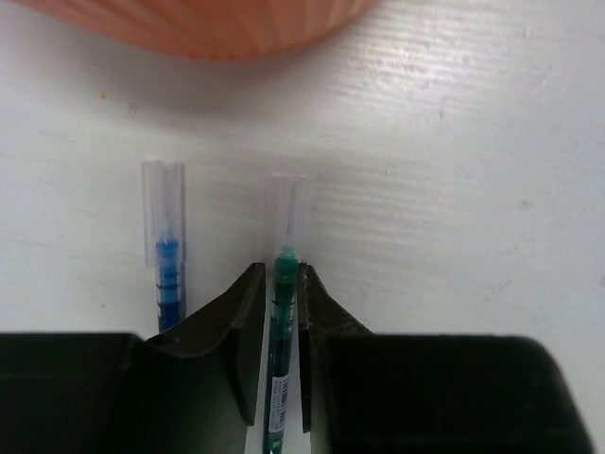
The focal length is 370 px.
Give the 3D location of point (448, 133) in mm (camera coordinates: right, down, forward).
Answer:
(56, -36, 135)

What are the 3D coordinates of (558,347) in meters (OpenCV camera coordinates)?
(0.113, 0.050, 0.158)

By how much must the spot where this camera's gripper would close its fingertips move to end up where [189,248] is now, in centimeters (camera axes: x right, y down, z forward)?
(-3.8, -1.0, 0.1)

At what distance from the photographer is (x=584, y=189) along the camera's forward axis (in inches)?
5.49

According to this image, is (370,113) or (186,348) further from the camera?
(370,113)

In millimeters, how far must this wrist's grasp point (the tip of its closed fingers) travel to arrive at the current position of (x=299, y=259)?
9

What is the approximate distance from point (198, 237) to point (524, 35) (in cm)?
13.8

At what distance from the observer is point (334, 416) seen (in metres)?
0.031

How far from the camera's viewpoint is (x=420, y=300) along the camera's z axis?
0.505 ft

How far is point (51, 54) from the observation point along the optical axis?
132 millimetres

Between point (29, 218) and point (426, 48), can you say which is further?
point (29, 218)

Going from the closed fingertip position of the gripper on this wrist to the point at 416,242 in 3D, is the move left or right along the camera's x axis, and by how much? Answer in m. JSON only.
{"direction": "right", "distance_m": 0.053}

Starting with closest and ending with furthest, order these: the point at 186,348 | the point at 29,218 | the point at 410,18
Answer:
1. the point at 186,348
2. the point at 410,18
3. the point at 29,218

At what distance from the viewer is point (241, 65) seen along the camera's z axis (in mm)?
131

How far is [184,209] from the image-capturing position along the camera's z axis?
14.6cm

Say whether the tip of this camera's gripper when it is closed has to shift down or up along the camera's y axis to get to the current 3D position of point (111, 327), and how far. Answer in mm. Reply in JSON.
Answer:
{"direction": "down", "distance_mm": 26}

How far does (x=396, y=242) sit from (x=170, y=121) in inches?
3.86

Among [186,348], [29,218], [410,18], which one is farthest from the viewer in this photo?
[29,218]

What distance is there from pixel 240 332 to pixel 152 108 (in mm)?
96

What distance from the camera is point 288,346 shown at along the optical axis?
159 millimetres

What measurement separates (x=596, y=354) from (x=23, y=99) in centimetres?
25.4

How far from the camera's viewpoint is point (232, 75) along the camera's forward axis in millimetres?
132

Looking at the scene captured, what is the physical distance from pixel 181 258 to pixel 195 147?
45 millimetres

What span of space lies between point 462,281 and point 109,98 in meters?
0.154

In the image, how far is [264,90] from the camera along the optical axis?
13.3 cm

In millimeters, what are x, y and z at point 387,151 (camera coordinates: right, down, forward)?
(34, -29, 138)
